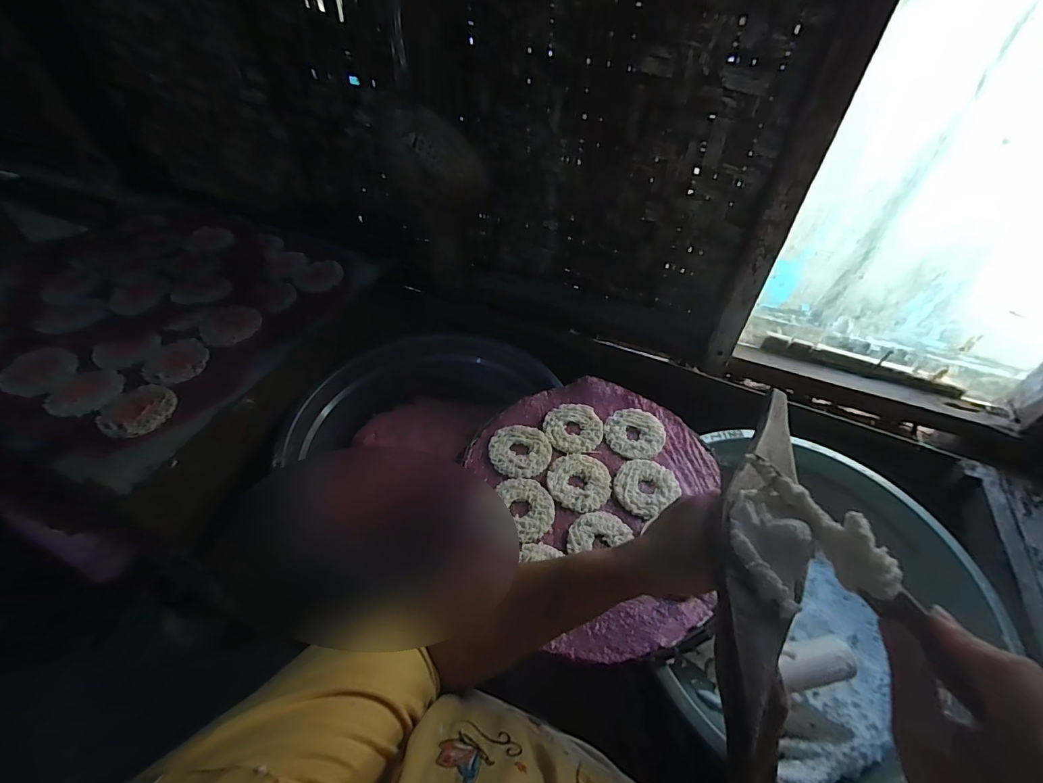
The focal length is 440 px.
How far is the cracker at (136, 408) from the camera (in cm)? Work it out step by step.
Endpoints: (98, 429), (176, 395)
Real size ≈ 10.4 cm
Size in the image = √((176 - 98)² + (429 - 395)²) = 85 px
Depth = focal length · real size / size in the image = 440 · 10.4 / 85 = 53.8 cm
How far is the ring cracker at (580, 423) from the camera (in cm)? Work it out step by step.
Endpoints: (542, 428), (603, 428)
Real size ≈ 8.6 cm
Size in the image = 603 - 542 = 61 px
Depth = focal length · real size / size in the image = 440 · 8.6 / 61 = 62.0 cm
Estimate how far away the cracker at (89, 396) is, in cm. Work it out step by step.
Endpoints: (54, 415), (116, 371)
Real size ≈ 9.6 cm
Size in the image = √((116 - 54)² + (415 - 371)²) = 76 px
Depth = focal length · real size / size in the image = 440 · 9.6 / 76 = 55.6 cm
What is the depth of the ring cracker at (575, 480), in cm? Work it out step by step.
Endpoints: (546, 483), (611, 483)
Real size ≈ 8.3 cm
Size in the image = 611 - 546 = 65 px
Depth = focal length · real size / size in the image = 440 · 8.3 / 65 = 56.2 cm
